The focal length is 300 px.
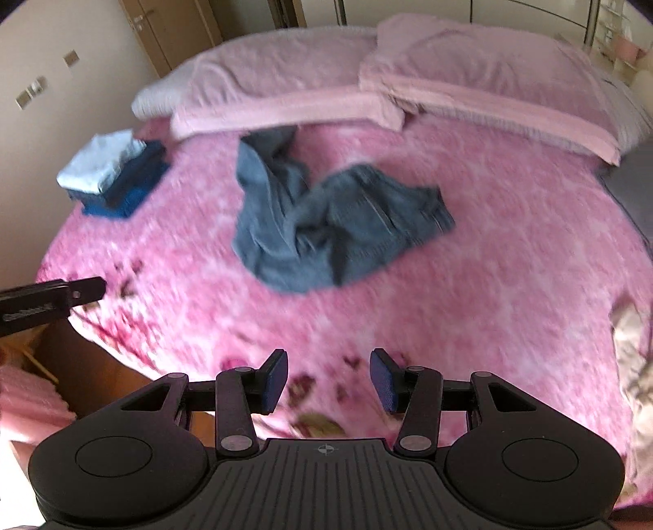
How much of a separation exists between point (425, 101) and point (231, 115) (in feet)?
1.824

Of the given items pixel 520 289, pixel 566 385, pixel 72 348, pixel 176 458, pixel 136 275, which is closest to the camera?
pixel 176 458

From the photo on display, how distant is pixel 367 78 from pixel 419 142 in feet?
0.714

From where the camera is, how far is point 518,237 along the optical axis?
53.5 centimetres

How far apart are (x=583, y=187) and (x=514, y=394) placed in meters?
0.836

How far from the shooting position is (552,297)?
0.464 meters

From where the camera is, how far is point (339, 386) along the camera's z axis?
0.449m

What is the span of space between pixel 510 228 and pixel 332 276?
0.387 metres

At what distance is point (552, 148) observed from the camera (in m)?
0.637

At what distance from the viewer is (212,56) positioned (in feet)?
2.731

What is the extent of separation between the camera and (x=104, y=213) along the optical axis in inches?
28.84

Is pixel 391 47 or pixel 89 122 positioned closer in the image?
pixel 391 47

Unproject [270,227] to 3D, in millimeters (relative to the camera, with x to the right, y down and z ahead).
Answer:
(-108, -102, 560)

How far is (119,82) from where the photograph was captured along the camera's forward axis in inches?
53.09

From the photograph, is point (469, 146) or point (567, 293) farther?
point (469, 146)

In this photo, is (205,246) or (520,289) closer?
(520,289)

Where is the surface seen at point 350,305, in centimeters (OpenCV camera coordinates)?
(3.7, 3.9, 51.7)

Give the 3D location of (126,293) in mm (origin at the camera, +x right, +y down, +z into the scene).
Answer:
(-467, 25, 598)

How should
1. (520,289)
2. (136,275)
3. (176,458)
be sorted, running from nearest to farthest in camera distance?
(176,458)
(520,289)
(136,275)

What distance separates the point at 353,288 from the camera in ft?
1.739

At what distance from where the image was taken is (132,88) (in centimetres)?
146.4

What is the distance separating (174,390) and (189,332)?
50.9cm

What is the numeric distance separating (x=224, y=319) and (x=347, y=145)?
1.681ft
